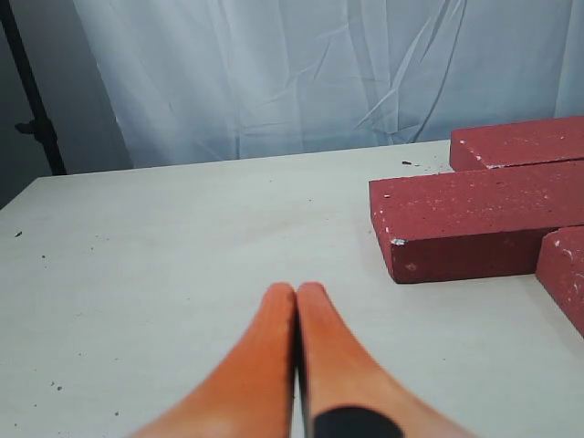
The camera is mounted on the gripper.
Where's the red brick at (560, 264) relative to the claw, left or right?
That's right.
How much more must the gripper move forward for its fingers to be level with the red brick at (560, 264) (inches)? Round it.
That'd be 8 in.
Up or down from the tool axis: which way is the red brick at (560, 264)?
Shift down.
